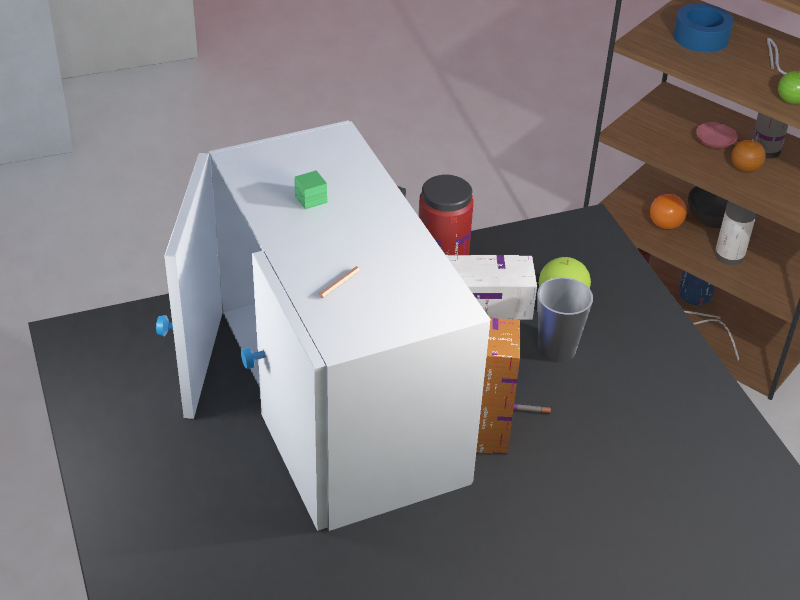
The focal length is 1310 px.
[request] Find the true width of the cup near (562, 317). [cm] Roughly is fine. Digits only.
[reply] 7
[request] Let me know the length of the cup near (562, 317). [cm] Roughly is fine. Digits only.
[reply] 12
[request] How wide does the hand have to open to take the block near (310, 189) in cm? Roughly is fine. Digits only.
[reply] 4
